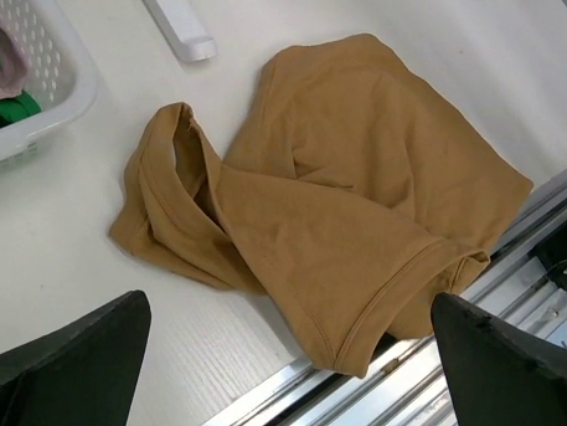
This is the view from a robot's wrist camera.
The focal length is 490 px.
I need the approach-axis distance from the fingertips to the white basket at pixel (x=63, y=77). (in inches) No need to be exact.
8 inches
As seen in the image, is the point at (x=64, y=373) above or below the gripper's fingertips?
below
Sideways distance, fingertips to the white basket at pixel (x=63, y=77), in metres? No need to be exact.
0.16 metres left
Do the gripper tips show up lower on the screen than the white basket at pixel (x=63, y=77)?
yes
